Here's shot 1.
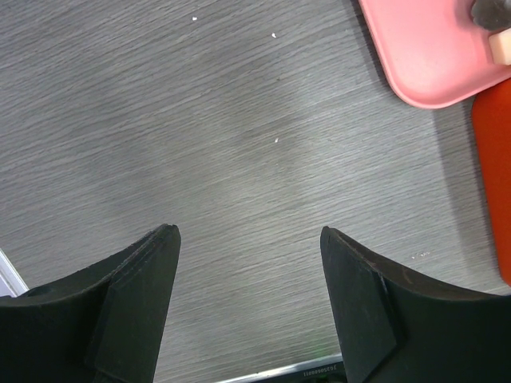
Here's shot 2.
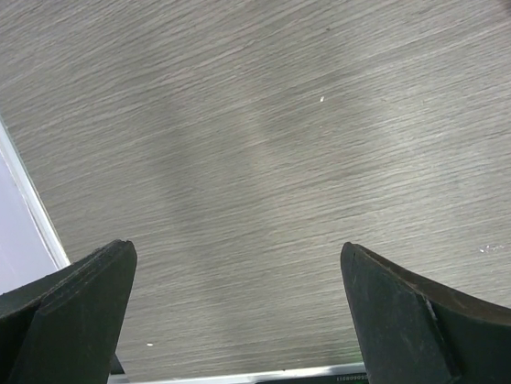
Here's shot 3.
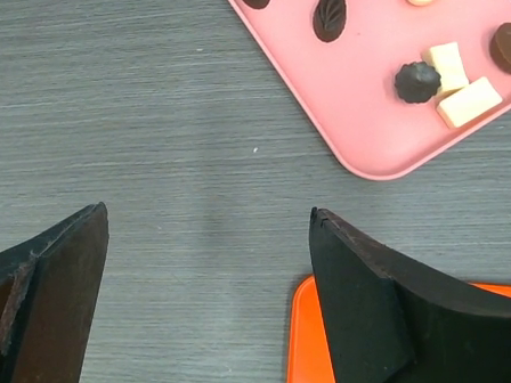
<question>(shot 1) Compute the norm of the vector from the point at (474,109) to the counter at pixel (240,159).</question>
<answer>17.2 cm</answer>
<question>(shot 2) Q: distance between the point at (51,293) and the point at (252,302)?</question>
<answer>23.9 cm</answer>
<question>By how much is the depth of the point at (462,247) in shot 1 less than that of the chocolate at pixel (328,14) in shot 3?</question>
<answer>6.4 cm</answer>
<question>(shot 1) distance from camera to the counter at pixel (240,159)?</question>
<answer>24.5 cm</answer>
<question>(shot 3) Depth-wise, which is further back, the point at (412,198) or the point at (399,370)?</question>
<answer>the point at (412,198)</answer>
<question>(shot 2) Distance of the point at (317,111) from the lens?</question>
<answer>25.1 cm</answer>
